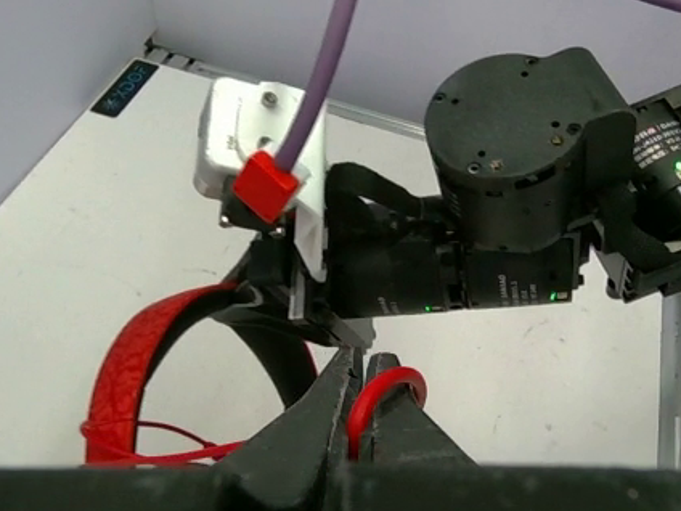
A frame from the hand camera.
Input: Camera distance of the point at [60, 164] (m)?
Output: 0.719 metres
Input: Could you check if the point at [288, 73] is closer to the camera than 0.4 metres? True or false?
Output: false
Input: Find out if the point at [429, 442] is farther than 0.2 metres from the camera
True or false?
Output: false
Input: Which is farther out, the point at [58, 116] or the point at [516, 302]?
Output: the point at [58, 116]
Input: How far is the point at [411, 63] from me, looking through this camera (m)?
Output: 0.793 metres
Input: How far away from the viewer does the point at [355, 388] sit (m)?
Output: 0.117 metres
